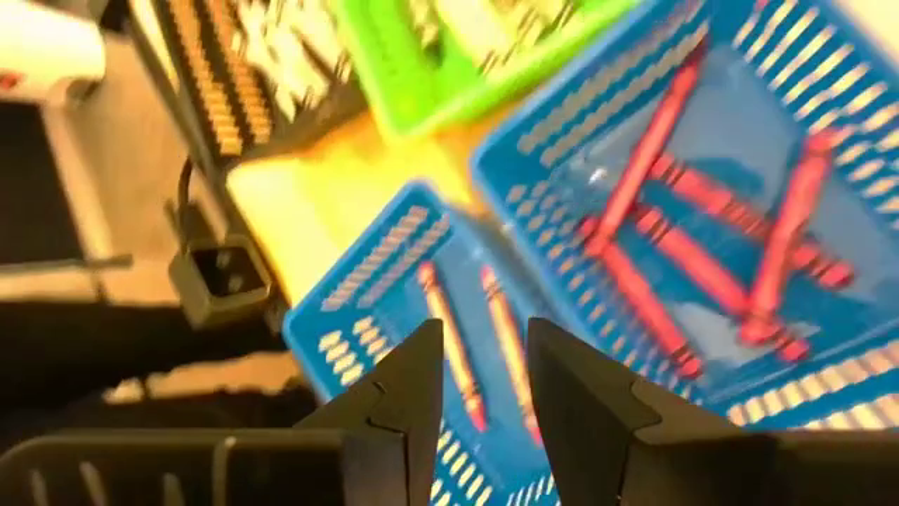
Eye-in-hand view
Question: Suppose two copies of the blue tray seen at (x=797, y=79) slid sideways at the same speed in opposite directions. Which way, left or right, is the one that exits the photo first going?
(A) right
(B) left
Answer: (A) right

Question: After a vertical cut through the gripper's center, which piece, right or left, should I keep to hold on to the red crayon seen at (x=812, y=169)?
(A) right
(B) left
Answer: (A) right

Question: To hold on to the red crayon for as long as possible while panning, which way should the camera go, left or right?
(A) left
(B) right
Answer: (B) right

